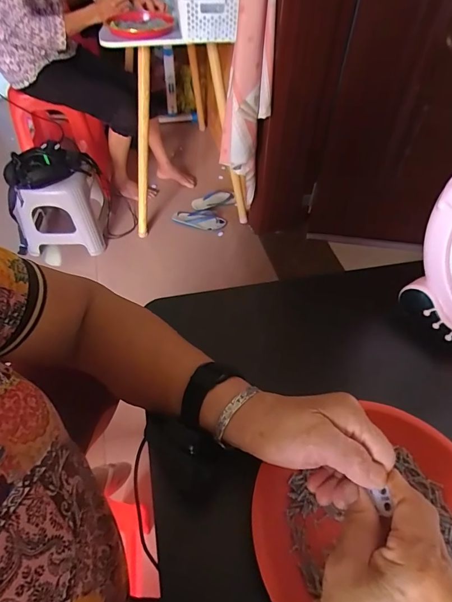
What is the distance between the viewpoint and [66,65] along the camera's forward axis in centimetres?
139.2

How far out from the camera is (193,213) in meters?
1.745

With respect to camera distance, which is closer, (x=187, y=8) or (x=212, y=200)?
(x=187, y=8)

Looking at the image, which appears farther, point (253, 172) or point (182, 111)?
point (182, 111)

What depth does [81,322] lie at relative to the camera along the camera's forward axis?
1.226 feet

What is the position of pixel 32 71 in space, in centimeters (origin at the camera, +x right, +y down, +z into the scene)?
(-68.6, -81.3, 132.5)

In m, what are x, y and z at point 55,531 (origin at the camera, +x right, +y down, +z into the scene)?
(-0.119, 0.161, 0.261)

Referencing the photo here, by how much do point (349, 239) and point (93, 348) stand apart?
4.908ft

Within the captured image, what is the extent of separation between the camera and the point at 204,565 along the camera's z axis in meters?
0.335

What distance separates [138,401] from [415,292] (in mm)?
325

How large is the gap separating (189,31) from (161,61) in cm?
111.7

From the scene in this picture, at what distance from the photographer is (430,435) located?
0.332 meters

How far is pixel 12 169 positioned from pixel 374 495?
1.471 meters

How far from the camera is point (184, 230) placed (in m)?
1.819

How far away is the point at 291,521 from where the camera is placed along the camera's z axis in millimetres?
309

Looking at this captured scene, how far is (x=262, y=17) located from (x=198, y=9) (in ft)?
0.640

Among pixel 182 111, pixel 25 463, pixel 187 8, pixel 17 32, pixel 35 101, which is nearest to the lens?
pixel 25 463

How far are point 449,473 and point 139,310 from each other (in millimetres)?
318

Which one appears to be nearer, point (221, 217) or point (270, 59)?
point (270, 59)

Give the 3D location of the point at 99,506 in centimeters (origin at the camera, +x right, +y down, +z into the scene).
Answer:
(-12.3, 19.9, 36.3)

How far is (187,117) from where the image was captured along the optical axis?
2286 mm

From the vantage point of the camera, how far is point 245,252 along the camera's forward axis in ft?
5.595

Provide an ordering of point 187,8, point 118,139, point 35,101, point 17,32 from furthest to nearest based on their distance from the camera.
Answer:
1. point 118,139
2. point 35,101
3. point 17,32
4. point 187,8
